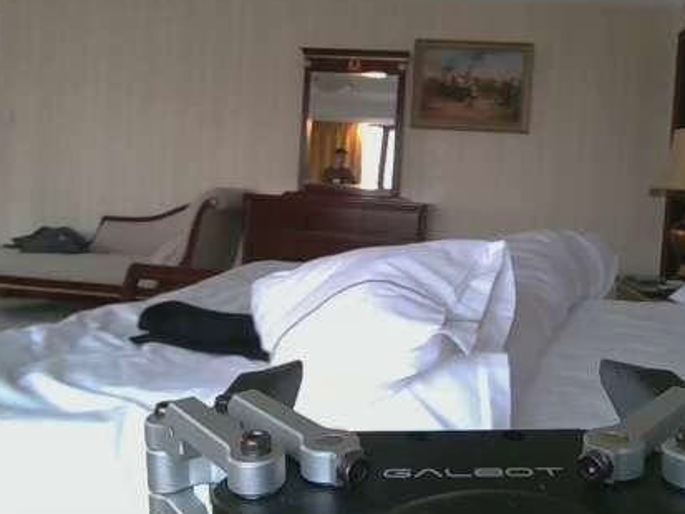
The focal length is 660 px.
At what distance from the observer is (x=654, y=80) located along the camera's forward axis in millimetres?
3923

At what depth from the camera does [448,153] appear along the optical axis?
4226mm

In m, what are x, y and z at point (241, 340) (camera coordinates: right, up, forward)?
(-0.180, -0.150, 1.225)

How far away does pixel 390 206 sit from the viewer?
3.896m

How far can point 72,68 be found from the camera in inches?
183.98

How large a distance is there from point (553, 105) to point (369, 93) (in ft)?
3.945

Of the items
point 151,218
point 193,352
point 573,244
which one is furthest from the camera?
point 151,218

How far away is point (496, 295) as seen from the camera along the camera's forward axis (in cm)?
107.7

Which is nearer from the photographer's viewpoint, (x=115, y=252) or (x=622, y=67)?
(x=622, y=67)

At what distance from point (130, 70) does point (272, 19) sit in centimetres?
105.3

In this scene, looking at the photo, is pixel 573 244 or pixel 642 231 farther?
pixel 642 231

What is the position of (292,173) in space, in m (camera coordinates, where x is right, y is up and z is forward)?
(-0.325, 0.569, 4.440)

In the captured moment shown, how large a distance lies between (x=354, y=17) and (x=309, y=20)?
11.89 inches

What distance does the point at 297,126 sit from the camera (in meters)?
4.406

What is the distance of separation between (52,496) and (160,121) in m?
3.994

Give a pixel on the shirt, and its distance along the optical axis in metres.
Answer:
(203, 327), 1.262 metres

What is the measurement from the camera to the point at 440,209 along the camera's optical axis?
4268 mm

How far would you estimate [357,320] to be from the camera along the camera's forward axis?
0.855m
